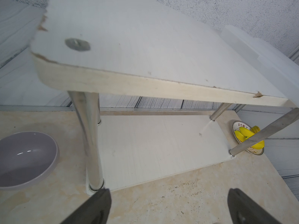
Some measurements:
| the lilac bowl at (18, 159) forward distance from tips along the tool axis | 0.151 m |
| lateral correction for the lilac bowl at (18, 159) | left |
